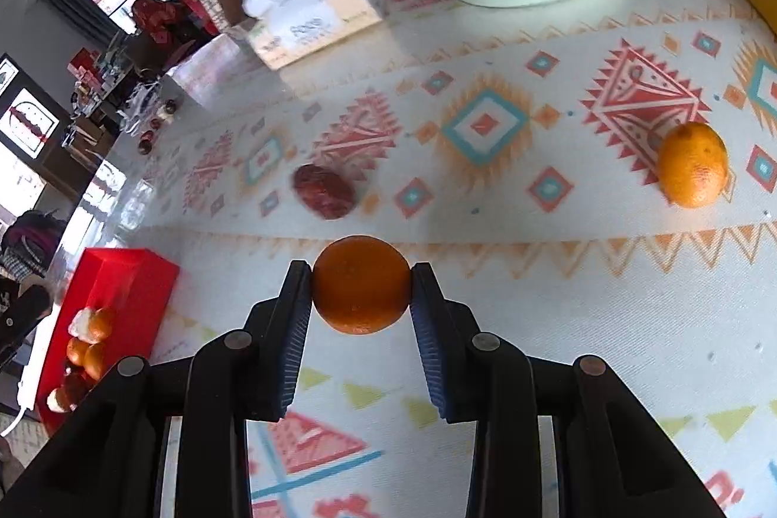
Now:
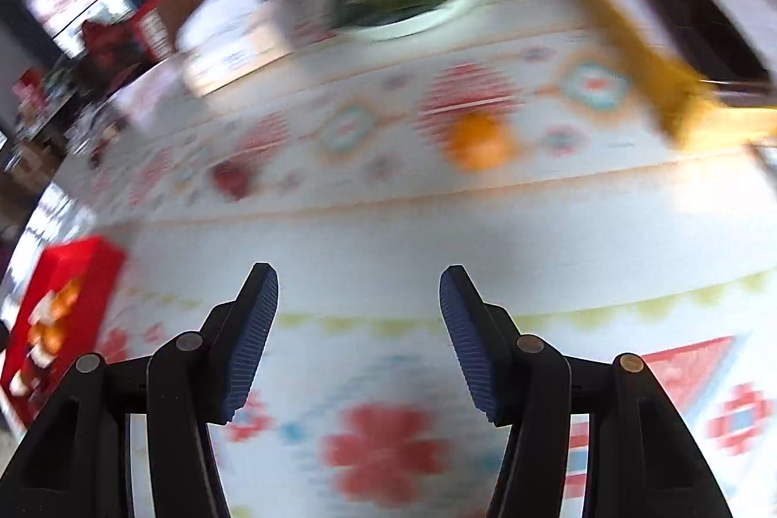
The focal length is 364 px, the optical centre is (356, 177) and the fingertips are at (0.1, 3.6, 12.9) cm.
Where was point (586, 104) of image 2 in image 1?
out of view
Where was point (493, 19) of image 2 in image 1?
out of view
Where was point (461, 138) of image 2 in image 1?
[666, 152]
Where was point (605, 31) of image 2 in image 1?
[765, 24]
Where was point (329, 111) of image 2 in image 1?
[451, 98]
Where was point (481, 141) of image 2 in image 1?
[703, 160]
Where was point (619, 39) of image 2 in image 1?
out of view
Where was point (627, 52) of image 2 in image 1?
out of view
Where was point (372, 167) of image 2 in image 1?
[536, 185]
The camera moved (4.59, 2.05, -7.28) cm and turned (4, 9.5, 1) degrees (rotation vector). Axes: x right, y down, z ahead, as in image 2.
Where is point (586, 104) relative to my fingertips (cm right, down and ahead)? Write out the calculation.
In image 1: out of view, so can't triangulate
Estimated depth ~ 18.8 cm
Right of the camera ~ 14.1 cm
Down from the camera ~ -4.5 cm
Offset = (right, down, depth) - fingertips = (14.1, -4.5, 18.8) - (0.1, 3.6, 12.9) = (14.0, -8.1, 5.9) cm
Would closing now pinch that exact spot? no
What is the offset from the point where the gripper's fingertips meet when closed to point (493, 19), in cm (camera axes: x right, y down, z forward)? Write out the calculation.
In image 1: out of view, so can't triangulate
Estimated depth ~ 28.3 cm
Right of the camera ~ 12.1 cm
Down from the camera ~ -13.9 cm
Offset = (right, down, depth) - fingertips = (12.1, -13.9, 28.3) - (0.1, 3.6, 12.9) = (12.0, -17.5, 15.4) cm
Would closing now pinch that exact spot? no
